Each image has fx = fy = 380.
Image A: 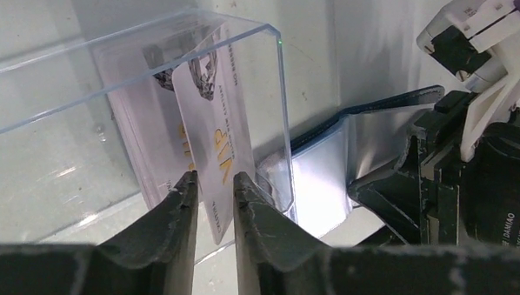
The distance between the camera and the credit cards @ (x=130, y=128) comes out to 184 mm.
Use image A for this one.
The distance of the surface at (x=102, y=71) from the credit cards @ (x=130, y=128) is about 33 mm.
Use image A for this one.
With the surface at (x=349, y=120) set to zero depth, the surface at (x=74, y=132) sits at -107 mm.
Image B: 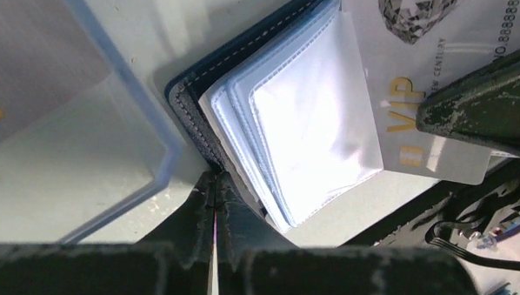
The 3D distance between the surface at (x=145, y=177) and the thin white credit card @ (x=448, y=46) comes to 113 mm.
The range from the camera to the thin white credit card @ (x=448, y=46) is 129 mm.
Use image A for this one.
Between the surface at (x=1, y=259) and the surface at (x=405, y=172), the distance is 257 mm.
